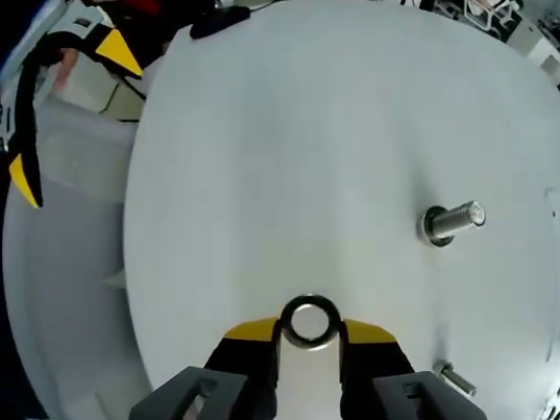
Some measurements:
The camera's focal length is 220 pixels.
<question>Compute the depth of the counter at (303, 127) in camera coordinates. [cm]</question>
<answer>Roughly 19.4 cm</answer>
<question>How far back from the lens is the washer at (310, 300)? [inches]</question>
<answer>Roughly 4.7 in</answer>
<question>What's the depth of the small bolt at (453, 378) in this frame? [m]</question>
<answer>Roughly 0.098 m</answer>
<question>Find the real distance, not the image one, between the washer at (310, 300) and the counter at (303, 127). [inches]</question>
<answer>Roughly 5.8 in</answer>
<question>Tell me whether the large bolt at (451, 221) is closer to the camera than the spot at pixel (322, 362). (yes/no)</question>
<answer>Yes</answer>
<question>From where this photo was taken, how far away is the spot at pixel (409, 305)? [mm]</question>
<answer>Roughly 144 mm</answer>
